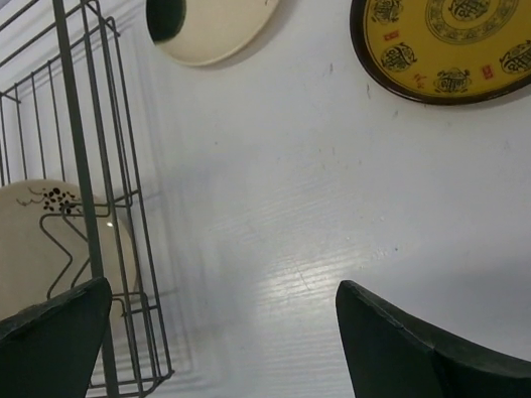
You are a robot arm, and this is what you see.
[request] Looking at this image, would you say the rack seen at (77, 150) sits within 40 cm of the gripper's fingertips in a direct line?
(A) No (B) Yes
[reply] B
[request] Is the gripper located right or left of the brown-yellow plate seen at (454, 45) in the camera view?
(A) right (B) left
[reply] B
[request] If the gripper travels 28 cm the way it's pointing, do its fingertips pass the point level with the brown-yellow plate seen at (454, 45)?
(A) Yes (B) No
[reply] A
